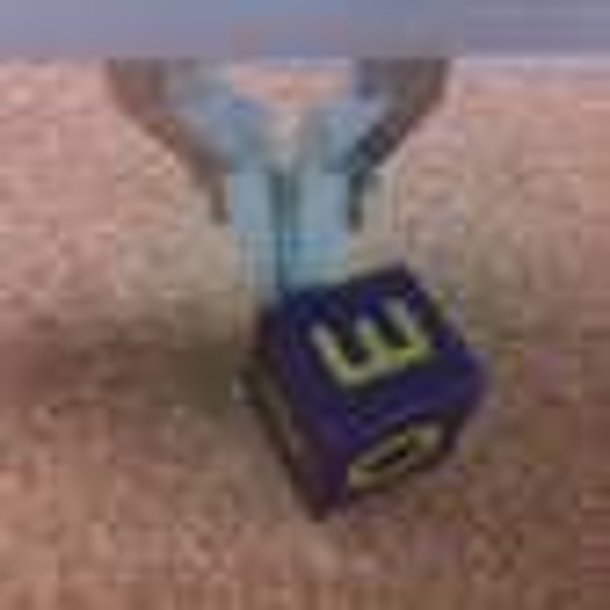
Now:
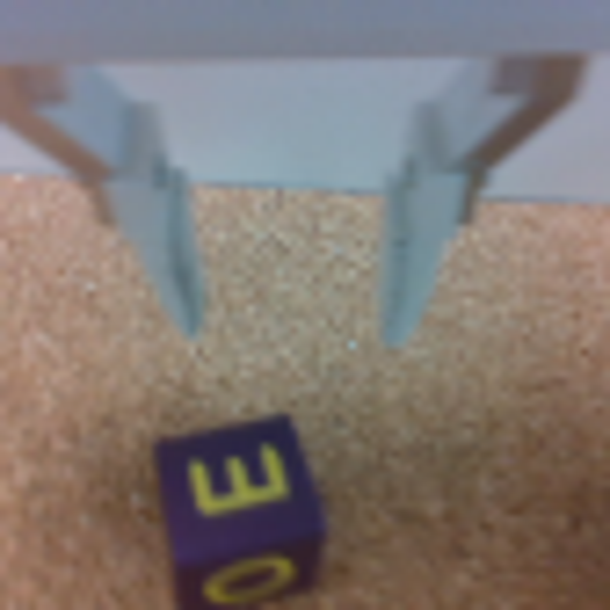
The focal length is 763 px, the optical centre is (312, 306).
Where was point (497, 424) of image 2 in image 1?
out of view
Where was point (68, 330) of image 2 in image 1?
[135, 216]
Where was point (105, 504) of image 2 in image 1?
[201, 394]
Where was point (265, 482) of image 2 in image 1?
[404, 343]
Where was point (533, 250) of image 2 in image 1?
out of view
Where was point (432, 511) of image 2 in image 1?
[572, 395]
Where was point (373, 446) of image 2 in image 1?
[494, 328]
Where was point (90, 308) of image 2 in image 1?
[157, 193]
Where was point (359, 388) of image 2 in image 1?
[468, 269]
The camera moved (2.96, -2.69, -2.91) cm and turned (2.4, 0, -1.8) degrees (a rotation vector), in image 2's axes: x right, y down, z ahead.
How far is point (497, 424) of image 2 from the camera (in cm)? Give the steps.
In image 1: out of view, so can't triangulate
Estimated depth ≈ 24.3 cm
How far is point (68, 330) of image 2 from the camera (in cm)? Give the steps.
In image 1: (135, 216)
Lens distortion: small
With the camera's turn undone = (135, 216) rotated by (-2.4, 0, 1.8) degrees = (138, 243)
Disparity in y = 243 - 330 = -87 px
Pixels from centre = 243 - 306 = -63 px
Depth = (focal length * move down - pixels from centre * move ahead) / disparity = (763 * (-2.69) - (-63) * (-2.91)) / (-87) = (-2052.47 - 183.33) / (-87) = -2235.8 / (-87) = 25.7 cm
